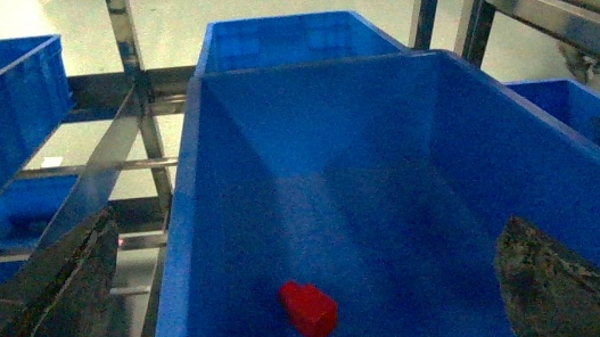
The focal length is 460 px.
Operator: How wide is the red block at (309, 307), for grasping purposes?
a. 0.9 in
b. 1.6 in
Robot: b.
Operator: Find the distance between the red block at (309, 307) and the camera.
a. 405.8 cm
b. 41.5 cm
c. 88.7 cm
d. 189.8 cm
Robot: b.
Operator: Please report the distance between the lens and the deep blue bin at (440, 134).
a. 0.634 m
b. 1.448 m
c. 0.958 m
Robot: a.
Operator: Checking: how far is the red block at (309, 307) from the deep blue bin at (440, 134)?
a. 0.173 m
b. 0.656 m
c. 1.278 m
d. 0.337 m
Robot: d.
